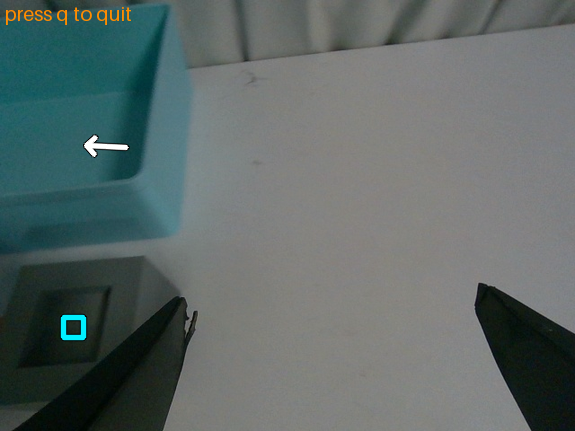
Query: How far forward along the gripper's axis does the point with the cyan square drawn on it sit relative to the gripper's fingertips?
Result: Approx. 9.8 centimetres.
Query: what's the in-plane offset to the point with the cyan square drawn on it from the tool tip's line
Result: 15.7 centimetres to the left and 11.8 centimetres down.
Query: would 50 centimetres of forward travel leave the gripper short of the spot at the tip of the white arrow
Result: No.
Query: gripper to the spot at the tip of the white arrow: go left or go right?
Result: Left.
